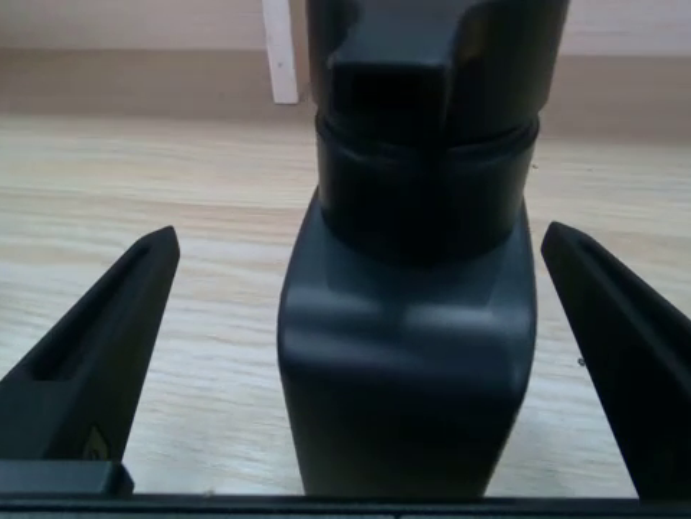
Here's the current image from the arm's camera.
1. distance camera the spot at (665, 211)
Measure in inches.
8.6 inches.
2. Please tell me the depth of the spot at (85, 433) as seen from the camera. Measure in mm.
72 millimeters.
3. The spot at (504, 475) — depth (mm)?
139 millimeters.
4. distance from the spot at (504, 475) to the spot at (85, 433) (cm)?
11.6 centimeters.
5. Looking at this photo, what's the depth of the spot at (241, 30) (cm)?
38.8 centimeters.
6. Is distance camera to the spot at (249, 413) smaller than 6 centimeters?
No.
